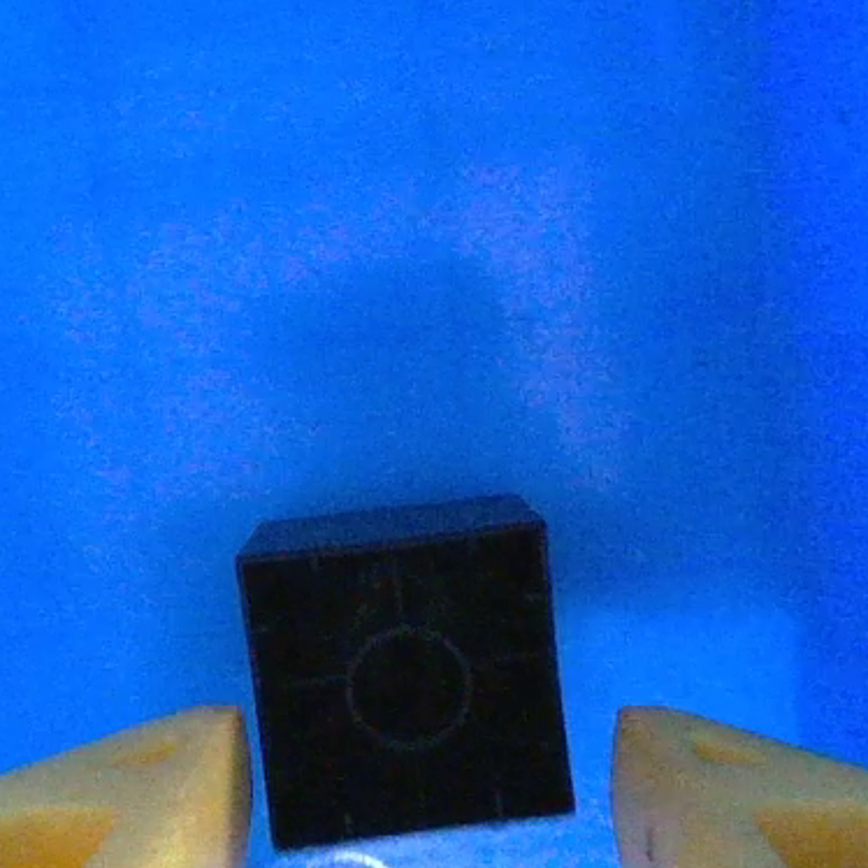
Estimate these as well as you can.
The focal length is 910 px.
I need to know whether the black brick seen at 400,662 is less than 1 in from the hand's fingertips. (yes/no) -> Yes.
